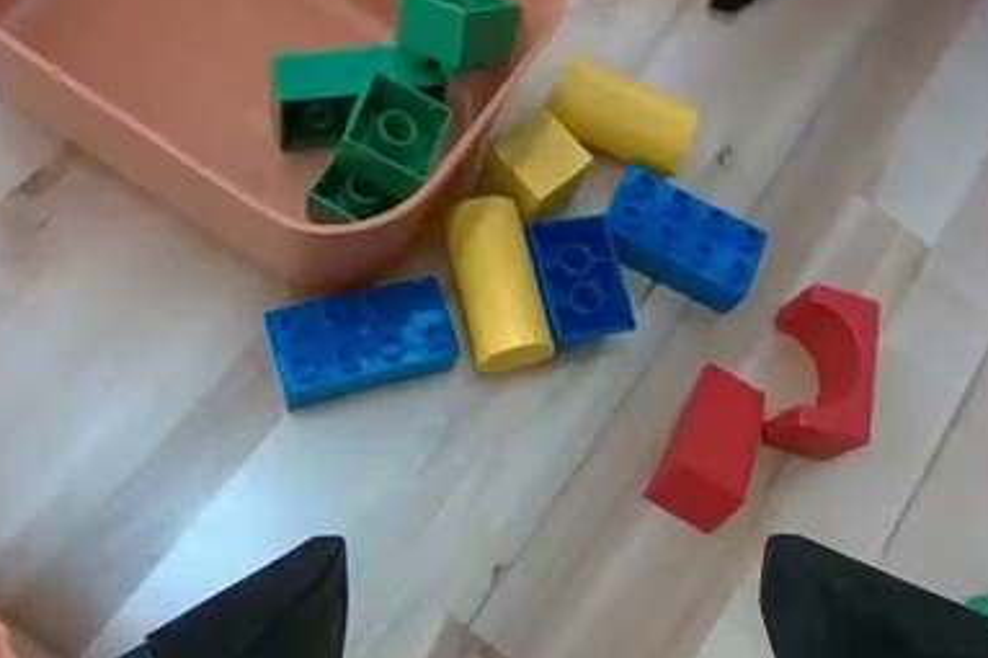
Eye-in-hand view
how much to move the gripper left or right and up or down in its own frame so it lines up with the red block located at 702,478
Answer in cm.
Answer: Right 7.1 centimetres, then down 6.4 centimetres
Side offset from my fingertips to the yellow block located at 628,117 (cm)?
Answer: Right 5.0 centimetres
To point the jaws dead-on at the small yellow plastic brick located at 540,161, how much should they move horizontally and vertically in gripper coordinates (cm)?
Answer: Right 1.3 centimetres, then up 4.3 centimetres
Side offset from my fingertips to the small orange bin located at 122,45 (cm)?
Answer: Left 15.1 centimetres
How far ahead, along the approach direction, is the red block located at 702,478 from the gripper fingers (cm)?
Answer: 18.3 centimetres
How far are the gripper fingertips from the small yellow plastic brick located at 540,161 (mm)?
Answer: 240 millimetres
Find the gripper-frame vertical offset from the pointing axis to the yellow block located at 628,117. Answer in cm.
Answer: Up 5.9 centimetres
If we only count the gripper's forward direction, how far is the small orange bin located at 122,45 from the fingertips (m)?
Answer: 0.263 metres
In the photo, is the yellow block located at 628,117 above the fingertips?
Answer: Yes
